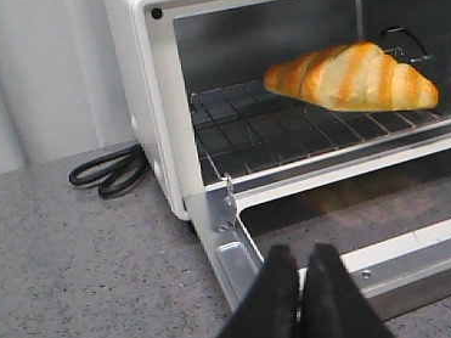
the bread seen at (342, 78) real width = 5.7 cm.
the bread seen at (342, 78) depth (from camera) = 48.1 cm.
